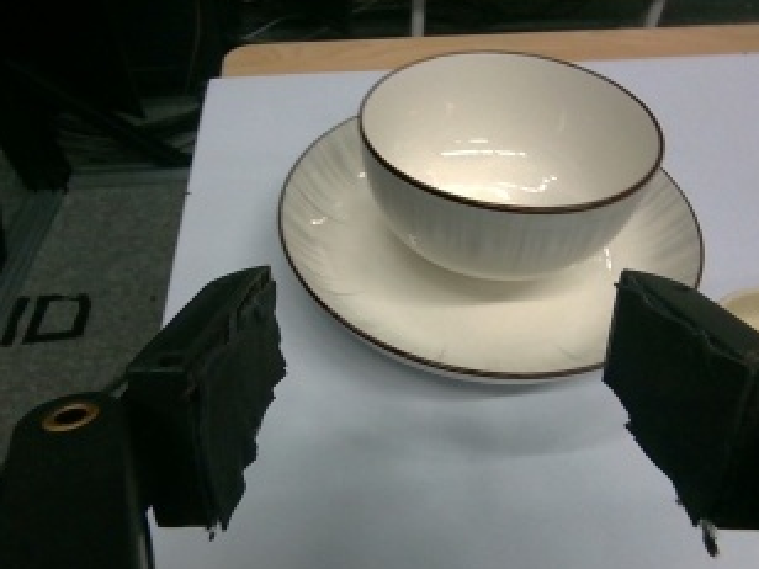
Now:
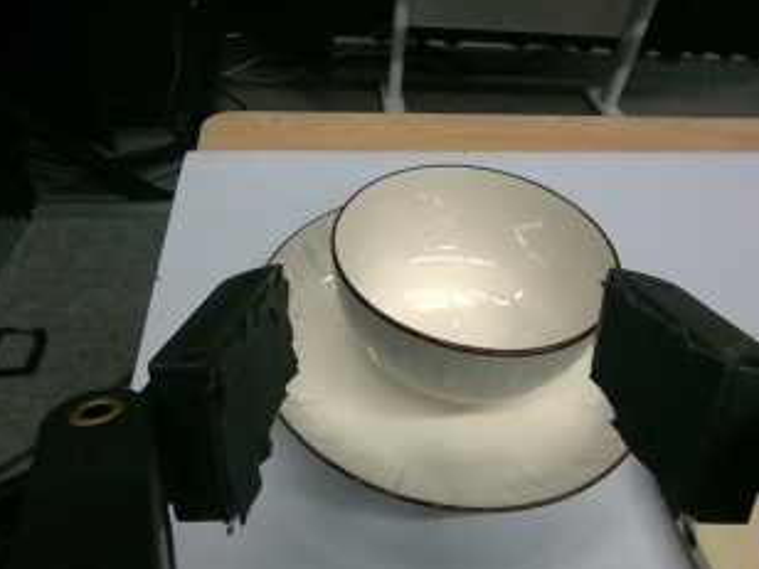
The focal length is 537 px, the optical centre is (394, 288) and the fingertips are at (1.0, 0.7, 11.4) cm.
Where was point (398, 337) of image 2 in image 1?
[431, 203]
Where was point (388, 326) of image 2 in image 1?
[419, 191]
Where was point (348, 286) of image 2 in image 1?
[378, 160]
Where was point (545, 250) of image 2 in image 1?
[582, 132]
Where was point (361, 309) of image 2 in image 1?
[392, 180]
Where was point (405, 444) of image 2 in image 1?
[444, 329]
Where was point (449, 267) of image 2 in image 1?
[481, 158]
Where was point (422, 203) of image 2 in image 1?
[452, 96]
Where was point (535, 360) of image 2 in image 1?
[575, 219]
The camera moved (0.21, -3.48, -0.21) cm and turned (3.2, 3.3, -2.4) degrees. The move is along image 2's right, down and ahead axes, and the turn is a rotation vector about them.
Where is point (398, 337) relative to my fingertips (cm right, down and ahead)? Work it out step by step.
In image 1: (431, 203)
Lens distortion: small
Without the rotation = (431, 203) rotated by (-3.2, -3.3, 2.4) degrees = (403, 235)
Disparity in y = 235 − 337 = -102 px
Pixels from centre = 235 − 288 = -53 px
Depth = (focal length × move down − pixels from centre × move ahead) ÷ disparity = (537 × (-3.48) − (-53) × (-0.21)) ÷ (-102) = (-1868.76 − 11.13) ÷ (-102) = -1879.89 ÷ (-102) = 18.4 cm
Right of the camera = (x − centre x) × depth ÷ focal length = (398 − 394) × 18.4 ÷ 537 = 0.1 cm
Down from the camera = (y − centre y) × depth ÷ focal length = (337 − 288) × 18.4 ÷ 537 = 1.7 cm
From the fingertips = (right, down, depth) − fingertips = (0.1, 1.7, 18.4) − (1.0, 0.7, 11.4) = (-0.9, 1.0, 7.0) cm
Is that point where the fingertips would close? no
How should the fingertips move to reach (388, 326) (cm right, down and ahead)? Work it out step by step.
In image 1: (419, 191)
Lens distortion: small
Without the rotation = (419, 191) rotated by (-3.2, -3.3, 2.4) degrees = (391, 222)
Disparity in y = 222 − 326 = -104 px
Pixels from centre = 222 − 288 = -66 px
Depth = (focal length × move down − pixels from centre × move ahead) ÷ disparity = (537 × (-3.48) − (-66) × (-0.21)) ÷ (-104) = (-1868.76 − 13.86) ÷ (-104) = -1882.62 ÷ (-104) = 18.1 cm
Right of the camera = (x − centre x) × depth ÷ focal length = (388 − 394) × 18.1 ÷ 537 = -0.2 cm
Down from the camera = (y − centre y) × depth ÷ focal length = (326 − 288) × 18.1 ÷ 537 = 1.3 cm
From the fingertips = (right, down, depth) − fingertips = (-0.2, 1.3, 18.1) − (1.0, 0.7, 11.4) = (-1.2, 0.6, 6.7) cm
Is that point where the fingertips would close? no
